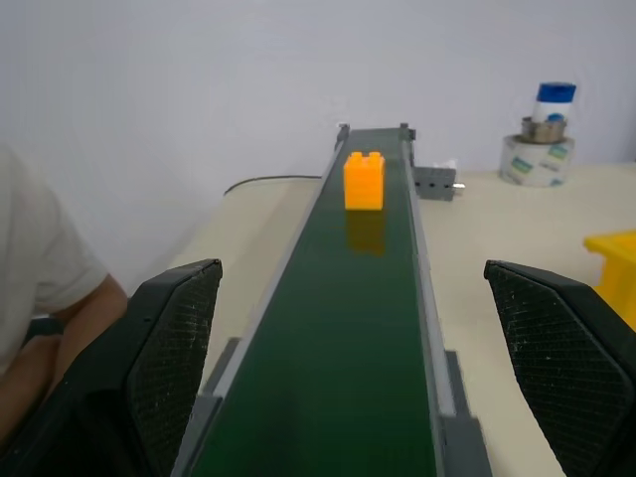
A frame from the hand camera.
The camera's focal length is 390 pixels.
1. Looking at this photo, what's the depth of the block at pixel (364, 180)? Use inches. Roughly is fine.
Maybe 11 inches.
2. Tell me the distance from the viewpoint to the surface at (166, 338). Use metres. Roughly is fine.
The depth is 0.07 metres.
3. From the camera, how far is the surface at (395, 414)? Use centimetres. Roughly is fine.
14 centimetres, roughly.
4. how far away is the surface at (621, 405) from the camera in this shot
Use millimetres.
The surface at (621, 405) sits about 59 millimetres away.
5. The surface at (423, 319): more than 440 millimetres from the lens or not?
No.
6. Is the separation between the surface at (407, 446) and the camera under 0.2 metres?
Yes.
